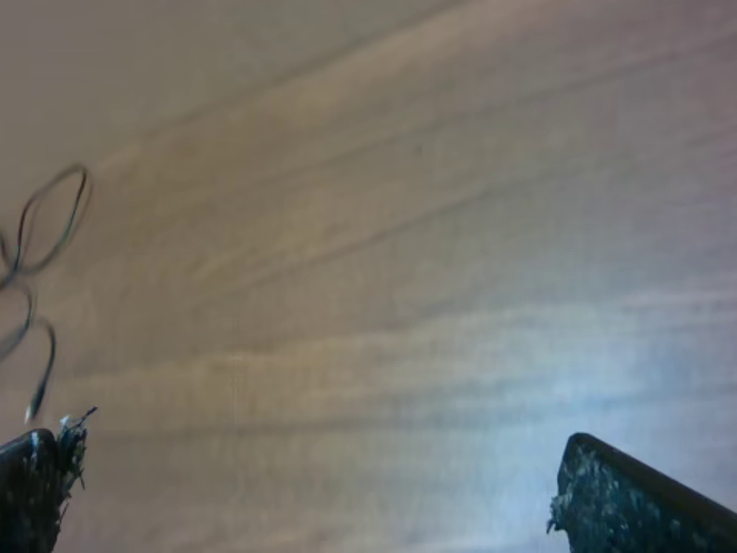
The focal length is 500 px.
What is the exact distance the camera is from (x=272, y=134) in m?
0.61

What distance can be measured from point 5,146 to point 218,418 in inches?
24.70

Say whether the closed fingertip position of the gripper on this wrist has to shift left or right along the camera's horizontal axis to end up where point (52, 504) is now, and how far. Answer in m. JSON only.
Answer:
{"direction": "left", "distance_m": 0.046}

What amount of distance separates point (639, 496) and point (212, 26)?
646 millimetres

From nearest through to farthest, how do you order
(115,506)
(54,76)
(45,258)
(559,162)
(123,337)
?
(559,162) < (115,506) < (123,337) < (54,76) < (45,258)

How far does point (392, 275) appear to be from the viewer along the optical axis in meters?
0.46

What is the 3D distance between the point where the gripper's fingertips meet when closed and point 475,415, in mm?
315

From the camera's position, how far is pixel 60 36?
580 mm

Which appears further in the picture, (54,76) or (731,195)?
(54,76)

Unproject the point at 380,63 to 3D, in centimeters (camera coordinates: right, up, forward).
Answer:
(1.3, 25.0, 58.6)

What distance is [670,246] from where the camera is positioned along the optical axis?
1.257 feet

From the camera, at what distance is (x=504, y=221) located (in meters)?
0.44

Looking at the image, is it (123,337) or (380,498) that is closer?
(380,498)

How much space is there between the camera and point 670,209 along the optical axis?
1.291 feet

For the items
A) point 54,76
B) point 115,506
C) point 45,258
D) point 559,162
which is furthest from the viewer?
point 45,258

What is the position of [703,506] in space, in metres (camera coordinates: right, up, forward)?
(0.044, -0.031, 0.071)

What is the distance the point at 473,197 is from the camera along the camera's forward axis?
1.521 feet

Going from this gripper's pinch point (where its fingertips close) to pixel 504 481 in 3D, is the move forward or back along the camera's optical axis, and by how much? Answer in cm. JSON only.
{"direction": "forward", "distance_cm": 26.8}

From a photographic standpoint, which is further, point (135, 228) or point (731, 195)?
point (135, 228)

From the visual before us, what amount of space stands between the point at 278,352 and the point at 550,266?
255 mm

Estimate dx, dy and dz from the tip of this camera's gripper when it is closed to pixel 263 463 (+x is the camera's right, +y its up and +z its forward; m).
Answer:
(-0.085, -0.133, 0.345)

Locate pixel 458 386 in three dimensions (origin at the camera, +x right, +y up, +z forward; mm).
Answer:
(70, -86, 401)

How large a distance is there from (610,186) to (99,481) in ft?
1.86

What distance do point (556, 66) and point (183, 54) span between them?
44.1 cm

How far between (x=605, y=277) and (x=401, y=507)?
0.762ft

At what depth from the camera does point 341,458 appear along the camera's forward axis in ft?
1.36

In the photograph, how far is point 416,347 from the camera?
0.43 m
